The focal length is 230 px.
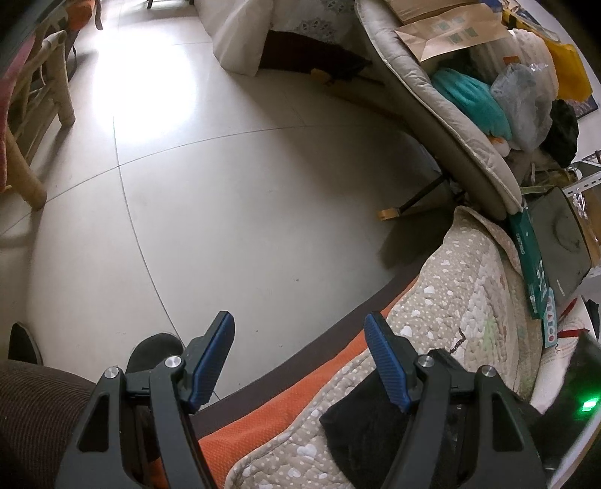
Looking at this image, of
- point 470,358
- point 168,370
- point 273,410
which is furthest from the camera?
point 470,358

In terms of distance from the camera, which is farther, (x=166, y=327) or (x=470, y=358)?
(x=166, y=327)

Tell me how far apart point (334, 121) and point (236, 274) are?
0.69 m

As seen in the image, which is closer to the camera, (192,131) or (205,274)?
(205,274)

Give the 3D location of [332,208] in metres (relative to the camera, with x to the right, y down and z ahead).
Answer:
(0.095, -0.132, 0.662)

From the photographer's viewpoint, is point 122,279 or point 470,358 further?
point 122,279

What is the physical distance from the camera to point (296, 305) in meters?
0.54

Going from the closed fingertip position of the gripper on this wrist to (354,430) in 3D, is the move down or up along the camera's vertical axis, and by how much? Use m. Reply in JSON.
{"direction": "down", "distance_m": 0.126}

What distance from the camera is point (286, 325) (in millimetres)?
512

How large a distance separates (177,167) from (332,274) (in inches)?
18.95

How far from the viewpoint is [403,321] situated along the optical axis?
26.7 centimetres

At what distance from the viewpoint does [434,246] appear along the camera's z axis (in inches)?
36.37

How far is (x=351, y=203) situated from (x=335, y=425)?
2.105 feet

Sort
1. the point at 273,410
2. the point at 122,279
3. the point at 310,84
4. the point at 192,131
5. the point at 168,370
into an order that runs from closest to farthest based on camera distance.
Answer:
the point at 168,370 < the point at 273,410 < the point at 122,279 < the point at 192,131 < the point at 310,84

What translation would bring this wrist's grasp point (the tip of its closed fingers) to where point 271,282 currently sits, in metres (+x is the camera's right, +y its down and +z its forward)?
(-0.064, 0.030, 0.390)

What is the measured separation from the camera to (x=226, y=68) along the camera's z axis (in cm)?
60.9

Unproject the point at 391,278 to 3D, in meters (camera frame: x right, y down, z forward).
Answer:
(0.302, 0.082, 0.719)

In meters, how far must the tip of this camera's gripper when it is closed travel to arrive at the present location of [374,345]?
0.05

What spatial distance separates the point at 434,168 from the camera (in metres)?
1.19

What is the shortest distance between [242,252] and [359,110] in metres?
0.90

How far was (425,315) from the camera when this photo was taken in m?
0.27

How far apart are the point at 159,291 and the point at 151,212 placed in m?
0.17

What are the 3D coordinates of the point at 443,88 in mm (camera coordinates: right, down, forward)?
(347, -399, 370)

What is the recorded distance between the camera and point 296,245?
1.885ft

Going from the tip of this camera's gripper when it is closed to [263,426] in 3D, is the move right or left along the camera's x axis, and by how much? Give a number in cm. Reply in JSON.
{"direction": "left", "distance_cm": 3.7}

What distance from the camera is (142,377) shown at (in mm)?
61

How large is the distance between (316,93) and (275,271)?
76.8 cm
